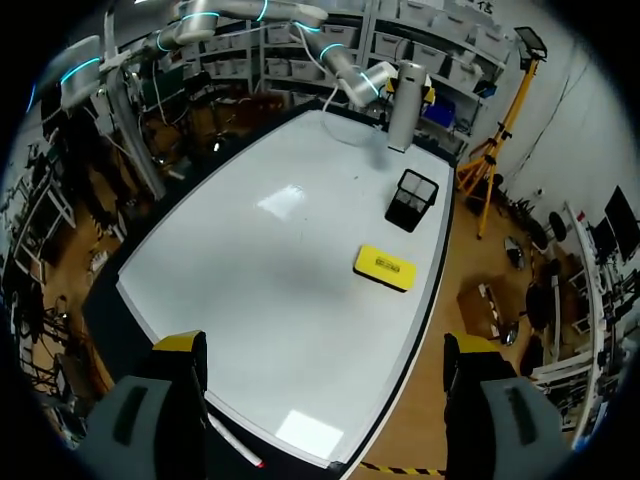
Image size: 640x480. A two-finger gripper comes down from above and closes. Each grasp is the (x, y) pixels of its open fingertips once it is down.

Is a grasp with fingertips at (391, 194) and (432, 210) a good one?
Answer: Yes

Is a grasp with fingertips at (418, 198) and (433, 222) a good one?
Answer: Yes

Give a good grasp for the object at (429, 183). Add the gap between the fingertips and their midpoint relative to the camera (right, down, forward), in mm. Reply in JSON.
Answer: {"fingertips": [[395, 185], [433, 207]], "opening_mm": 90, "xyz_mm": [180, -98, 393]}

